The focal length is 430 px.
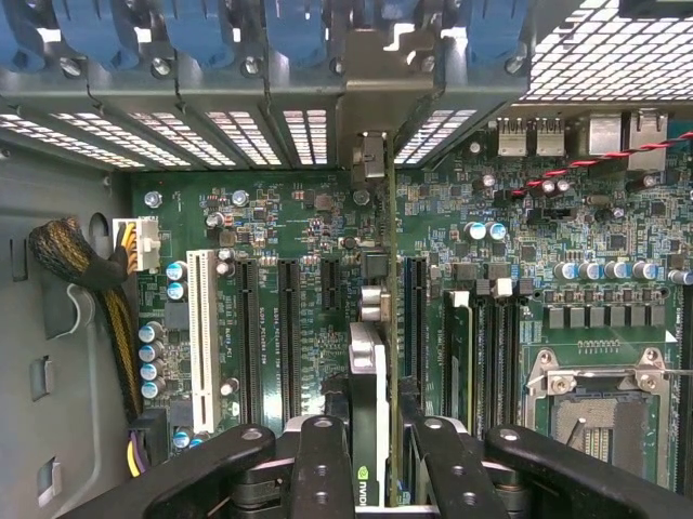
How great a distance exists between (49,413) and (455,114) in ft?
0.567

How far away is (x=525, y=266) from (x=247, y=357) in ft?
0.476

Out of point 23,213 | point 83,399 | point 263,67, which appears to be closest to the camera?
point 263,67

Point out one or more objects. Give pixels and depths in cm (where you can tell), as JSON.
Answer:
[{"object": "green motherboard", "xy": [303, 215], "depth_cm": 20.7}, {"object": "gpu", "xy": [366, 356]}]

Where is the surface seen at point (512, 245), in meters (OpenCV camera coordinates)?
(0.083, -0.009, 0.212)

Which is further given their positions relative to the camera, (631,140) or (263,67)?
(631,140)

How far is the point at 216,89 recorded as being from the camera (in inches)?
3.85

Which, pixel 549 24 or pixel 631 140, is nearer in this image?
pixel 549 24

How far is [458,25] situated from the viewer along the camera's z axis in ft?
0.308

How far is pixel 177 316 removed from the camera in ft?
0.667

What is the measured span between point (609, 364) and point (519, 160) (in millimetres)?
114

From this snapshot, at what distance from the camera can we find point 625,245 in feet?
0.700

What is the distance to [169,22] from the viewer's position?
83mm

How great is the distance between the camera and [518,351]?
0.213 m

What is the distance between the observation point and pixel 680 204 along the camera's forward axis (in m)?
0.214

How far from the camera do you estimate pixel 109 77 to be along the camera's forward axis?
96 millimetres

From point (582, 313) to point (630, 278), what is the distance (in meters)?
0.034

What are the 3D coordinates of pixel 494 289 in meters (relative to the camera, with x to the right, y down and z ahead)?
(0.070, 0.011, 0.200)
